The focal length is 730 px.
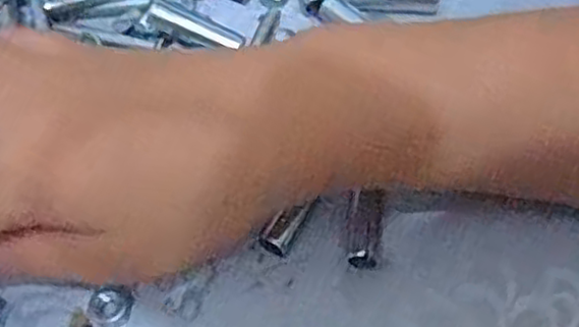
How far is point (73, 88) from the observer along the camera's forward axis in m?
0.215

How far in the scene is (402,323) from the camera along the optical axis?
0.236 metres

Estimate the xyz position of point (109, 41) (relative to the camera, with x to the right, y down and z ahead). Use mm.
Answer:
(-75, -51, 309)

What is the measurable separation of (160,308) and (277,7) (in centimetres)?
14.0

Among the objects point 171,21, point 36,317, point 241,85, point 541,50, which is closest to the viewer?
point 241,85

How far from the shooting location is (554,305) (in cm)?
23.6

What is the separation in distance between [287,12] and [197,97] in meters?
0.123

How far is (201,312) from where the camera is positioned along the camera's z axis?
0.243m

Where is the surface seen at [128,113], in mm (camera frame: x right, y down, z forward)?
(-44, -14, 202)

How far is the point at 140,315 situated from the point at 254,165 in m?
0.075

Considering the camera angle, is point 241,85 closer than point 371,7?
Yes

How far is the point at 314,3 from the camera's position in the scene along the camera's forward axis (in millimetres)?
308

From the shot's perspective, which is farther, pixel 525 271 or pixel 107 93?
pixel 525 271

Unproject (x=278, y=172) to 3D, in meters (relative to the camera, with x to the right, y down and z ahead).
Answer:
(-0.003, 0.003, 0.210)

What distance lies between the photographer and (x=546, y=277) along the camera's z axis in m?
0.242

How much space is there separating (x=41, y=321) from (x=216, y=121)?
0.103 meters

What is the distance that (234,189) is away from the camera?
0.208m

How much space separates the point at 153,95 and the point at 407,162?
3.01 inches

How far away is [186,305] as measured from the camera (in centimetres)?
24.5

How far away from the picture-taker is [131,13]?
31.4cm

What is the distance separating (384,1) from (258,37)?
0.182ft

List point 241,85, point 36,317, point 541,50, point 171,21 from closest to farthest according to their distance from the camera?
1. point 241,85
2. point 541,50
3. point 36,317
4. point 171,21

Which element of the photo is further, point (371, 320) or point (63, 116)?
point (371, 320)
